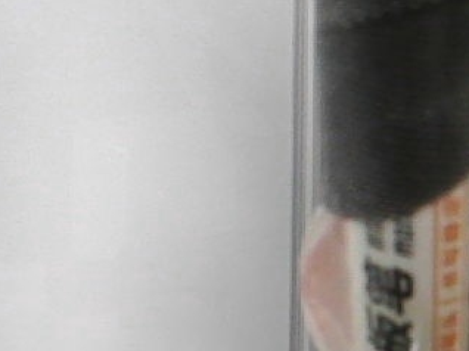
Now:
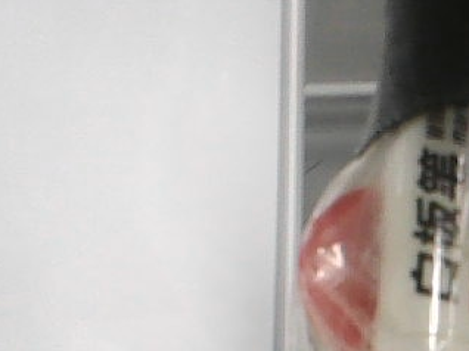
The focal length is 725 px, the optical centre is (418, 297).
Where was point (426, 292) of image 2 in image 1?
moved
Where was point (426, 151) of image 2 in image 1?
moved
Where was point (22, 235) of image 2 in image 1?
out of view
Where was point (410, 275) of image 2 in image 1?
moved
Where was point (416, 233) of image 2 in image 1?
moved
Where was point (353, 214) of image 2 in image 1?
moved
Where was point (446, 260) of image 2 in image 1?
moved
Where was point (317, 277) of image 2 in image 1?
moved
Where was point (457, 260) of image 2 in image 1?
moved
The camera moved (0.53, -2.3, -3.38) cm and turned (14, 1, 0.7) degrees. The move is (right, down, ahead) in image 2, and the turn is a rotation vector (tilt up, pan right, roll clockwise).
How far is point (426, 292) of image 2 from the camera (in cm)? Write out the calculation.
Match in image 1: it moved, so can't triangulate
Depth by eye ≈ 10.1 cm
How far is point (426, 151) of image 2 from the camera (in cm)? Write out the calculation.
Match in image 1: it moved, so can't triangulate
Depth by eye ≈ 10.1 cm
